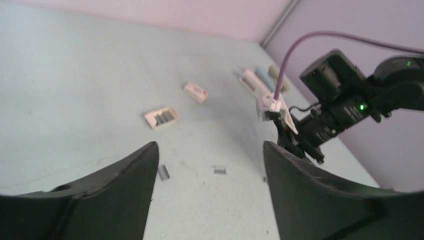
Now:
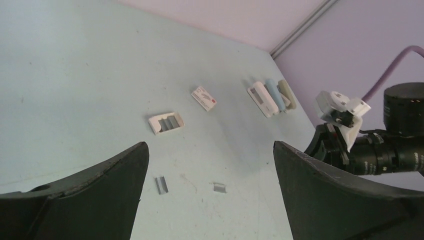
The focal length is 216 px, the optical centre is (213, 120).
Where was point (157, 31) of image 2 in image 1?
[143, 38]
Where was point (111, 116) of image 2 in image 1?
[110, 117]
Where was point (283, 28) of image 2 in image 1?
[266, 16]
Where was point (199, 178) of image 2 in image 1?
[198, 163]
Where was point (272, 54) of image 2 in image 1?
[262, 43]
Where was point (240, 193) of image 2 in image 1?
[240, 173]
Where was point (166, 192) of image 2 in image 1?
[168, 178]
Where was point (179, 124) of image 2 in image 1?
[173, 117]
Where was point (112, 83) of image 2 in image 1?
[107, 88]
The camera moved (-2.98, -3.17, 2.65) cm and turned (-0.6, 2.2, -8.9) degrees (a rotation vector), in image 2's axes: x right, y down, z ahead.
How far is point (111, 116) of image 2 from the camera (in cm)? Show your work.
Match in image 1: (110, 117)
Lens distortion: small
With the camera's turn undone = (110, 117) rotated by (0.6, -2.2, 8.9) degrees = (102, 98)
Shift in y = 98 - 116 = -18 px
Pixels from centre = 98 - 120 = -22 px
Depth = (focal length * move down - pixels from centre * move ahead) / shift = (216 * (-3.17) - (-22) * 2.65) / (-18) = (-684.72 - (-58.3)) / (-18) = -626.42 / (-18) = 34.8 cm
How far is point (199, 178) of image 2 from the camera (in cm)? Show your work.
Match in image 1: (198, 163)
Lens distortion: small
With the camera's turn undone = (198, 163) rotated by (0.6, -2.2, 8.9) degrees = (183, 157)
Shift in y = 157 - 178 = -21 px
Pixels from centre = 157 - 120 = 37 px
Depth = (focal length * move down - pixels from centre * move ahead) / shift = (216 * (-3.17) - 37 * 2.65) / (-21) = (-684.72 - 98.05) / (-21) = -782.77 / (-21) = 37.3 cm
